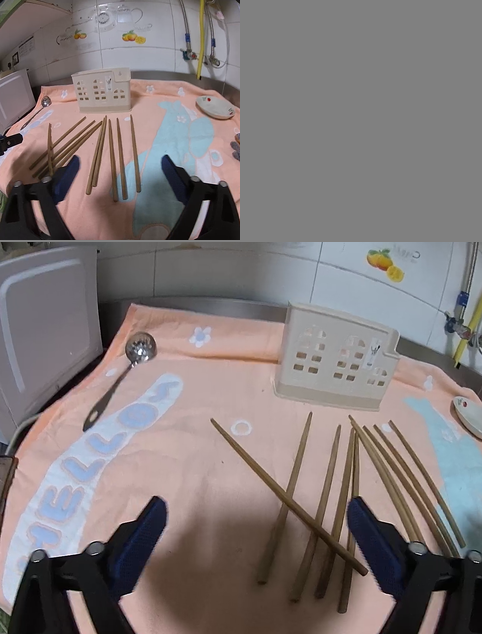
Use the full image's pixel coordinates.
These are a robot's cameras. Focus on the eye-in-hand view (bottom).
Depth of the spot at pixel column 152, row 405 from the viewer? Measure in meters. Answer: About 0.31 meters
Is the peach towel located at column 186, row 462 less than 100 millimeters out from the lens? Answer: No
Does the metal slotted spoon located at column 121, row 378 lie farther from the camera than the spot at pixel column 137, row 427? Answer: Yes
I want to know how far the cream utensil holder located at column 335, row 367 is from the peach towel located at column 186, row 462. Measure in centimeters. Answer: About 24 centimeters
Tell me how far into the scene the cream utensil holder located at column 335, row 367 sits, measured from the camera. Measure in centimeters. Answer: About 31 centimeters
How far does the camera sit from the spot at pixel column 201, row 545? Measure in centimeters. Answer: About 17 centimeters
